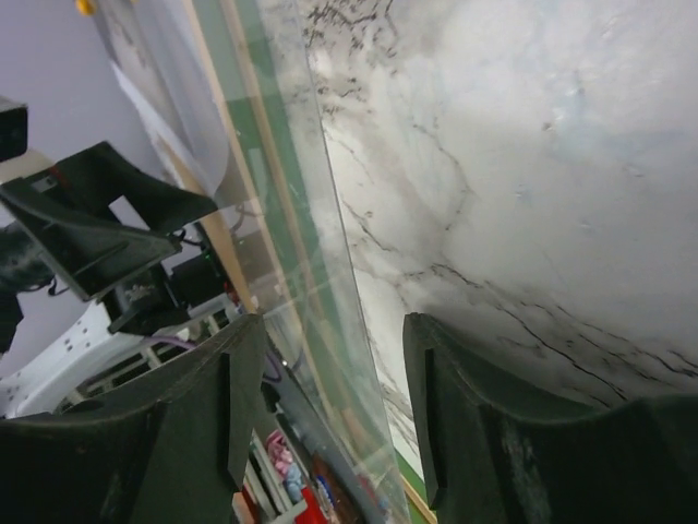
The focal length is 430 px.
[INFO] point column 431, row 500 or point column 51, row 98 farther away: Point column 51, row 98
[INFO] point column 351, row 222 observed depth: 6 inches
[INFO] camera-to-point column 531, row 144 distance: 3 inches
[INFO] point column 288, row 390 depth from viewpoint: 24 inches
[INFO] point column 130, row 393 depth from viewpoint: 3 inches
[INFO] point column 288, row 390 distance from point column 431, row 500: 21 inches
